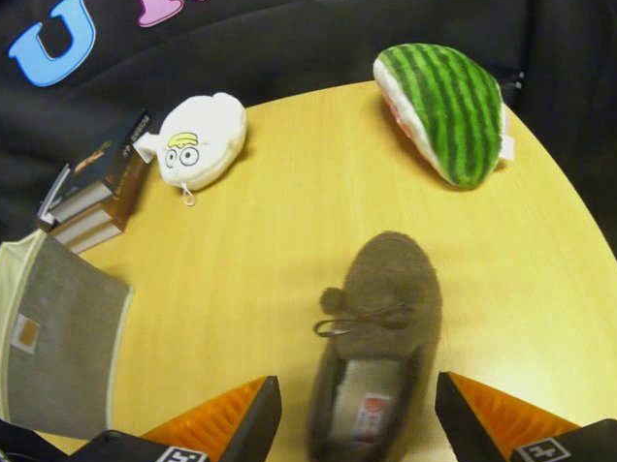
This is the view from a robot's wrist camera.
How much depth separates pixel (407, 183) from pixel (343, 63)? about 30.0 cm
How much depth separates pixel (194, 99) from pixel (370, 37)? about 11.6 cm
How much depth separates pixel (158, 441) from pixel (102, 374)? about 23.9 cm
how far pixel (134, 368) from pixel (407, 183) about 44.6 cm
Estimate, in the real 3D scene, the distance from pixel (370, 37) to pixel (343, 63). about 10.2 cm
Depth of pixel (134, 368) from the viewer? about 33.3 cm
